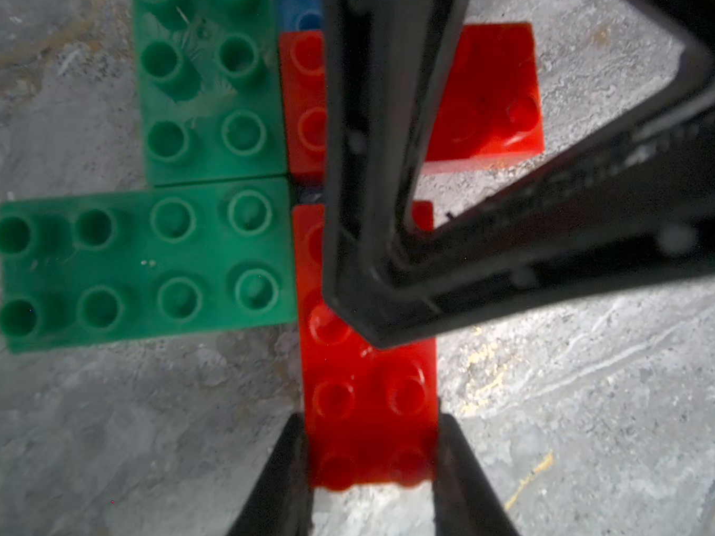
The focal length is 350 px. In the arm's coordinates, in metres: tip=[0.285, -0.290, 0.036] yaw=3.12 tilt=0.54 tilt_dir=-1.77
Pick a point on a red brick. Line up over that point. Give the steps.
Red brick: pixel (371, 387)
Spot straight below the gripper: (367, 400)
Offset right in the image ≈ -0.002 m
Offset up in the image ≈ 0.017 m
Image right, in the arm's axes = (cos(yaw), sin(yaw)) = (cos(3.12), sin(3.12)) = (-1.000, 0.022)
Image up, in the arm's axes = (-sin(yaw), cos(yaw)) = (-0.022, -1.000)
Move = offset right × image right + offset up × image up = -0.002 × (-1.000, 0.022) + 0.017 × (-0.022, -1.000) = (0.002, -0.017) m
Target = tip + move = (0.285, -0.290) + (0.002, -0.017) = (0.287, -0.307) m
Distance to move = √(0.002² + (-0.017)²) = 0.017 m
Lined up to begin with (within 0.02 m)? 0.017 < 0.02, so yes
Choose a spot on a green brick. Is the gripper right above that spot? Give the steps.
Green brick: pixel (212, 58)
Spot straight below the gripper: (367, 400)
Offset right in the image ≈ -0.040 m
Offset up in the image ≈ 0.090 m
Image right, in the arm's axes = (cos(yaw), sin(yaw)) = (cos(3.12), sin(3.12)) = (-1.000, 0.022)
Image up, in the arm's axes = (-sin(yaw), cos(yaw)) = (-0.022, -1.000)
Move = offset right × image right + offset up × image up = -0.040 × (-1.000, 0.022) + 0.090 × (-0.022, -1.000) = (0.038, -0.091) m
Target = tip + move = (0.285, -0.290) + (0.038, -0.091) = (0.323, -0.381) m
Distance to move = √(0.038² + (-0.091)²) = 0.099 m
Lined up (within 0.02 m)? 0.099 ≥ 0.02, so no
